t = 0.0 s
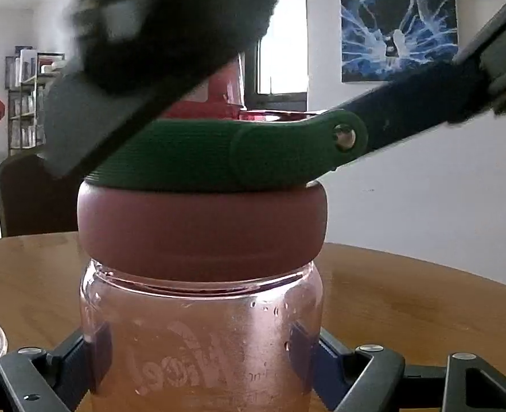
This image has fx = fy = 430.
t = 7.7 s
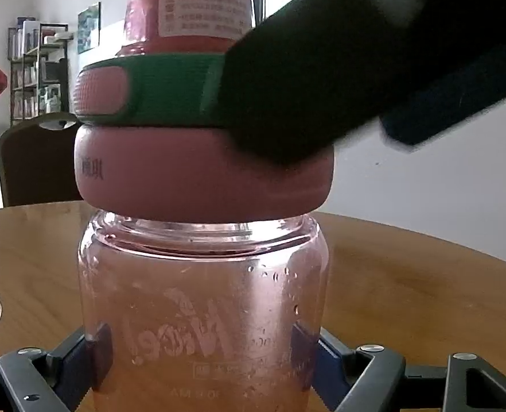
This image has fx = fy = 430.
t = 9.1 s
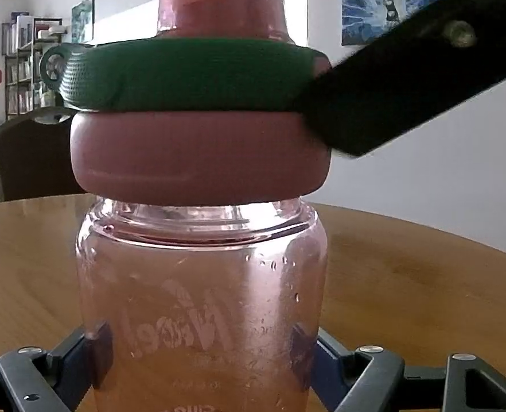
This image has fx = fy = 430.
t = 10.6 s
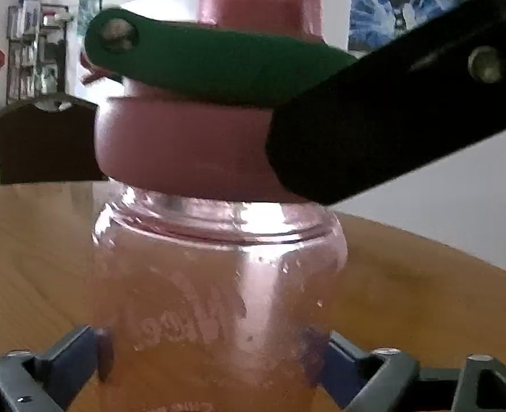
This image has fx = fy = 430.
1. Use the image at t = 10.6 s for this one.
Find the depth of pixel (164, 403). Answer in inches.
about 4.0 in
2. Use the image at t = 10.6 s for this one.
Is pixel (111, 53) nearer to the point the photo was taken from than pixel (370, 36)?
yes
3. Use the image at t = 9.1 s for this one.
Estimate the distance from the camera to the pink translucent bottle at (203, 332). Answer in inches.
about 3.6 in
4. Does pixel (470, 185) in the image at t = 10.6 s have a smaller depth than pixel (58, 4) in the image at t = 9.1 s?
yes
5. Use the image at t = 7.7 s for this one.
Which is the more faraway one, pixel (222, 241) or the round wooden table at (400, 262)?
the round wooden table at (400, 262)
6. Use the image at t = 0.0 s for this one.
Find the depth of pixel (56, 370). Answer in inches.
about 3.8 in
